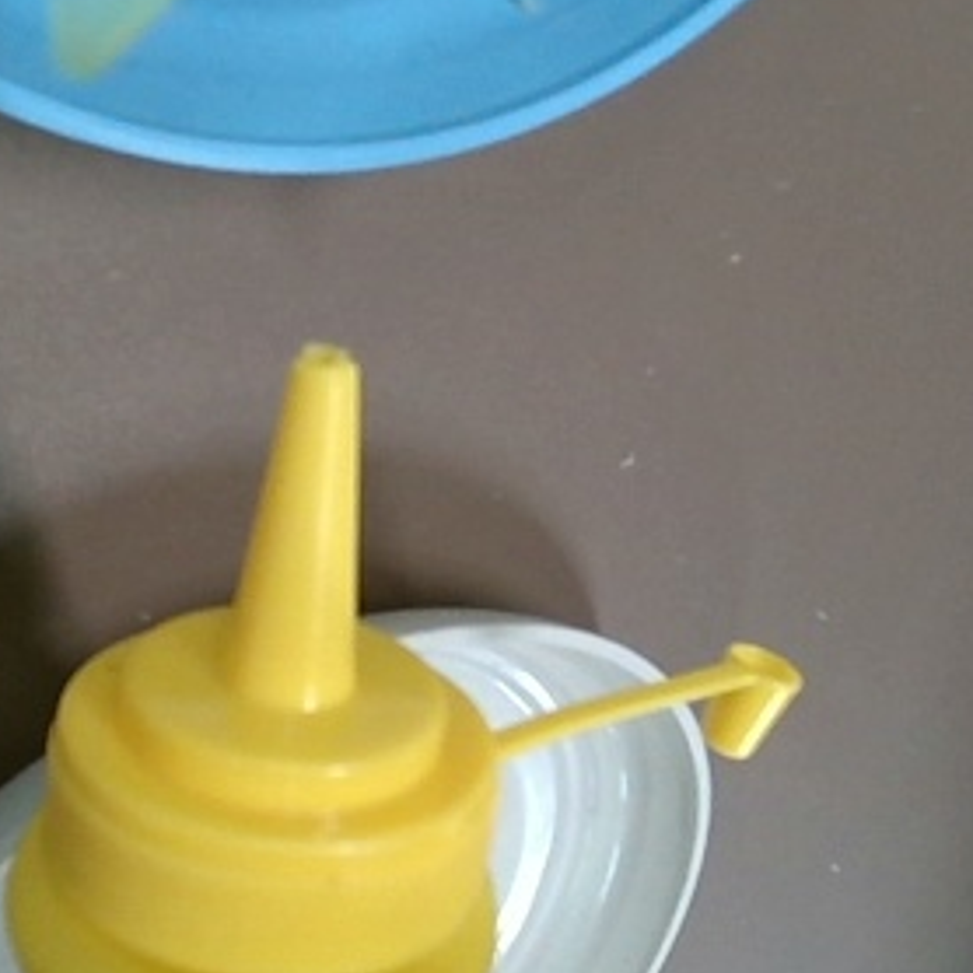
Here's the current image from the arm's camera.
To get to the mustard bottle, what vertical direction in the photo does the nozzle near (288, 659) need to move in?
down

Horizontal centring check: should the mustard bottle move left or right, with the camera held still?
right

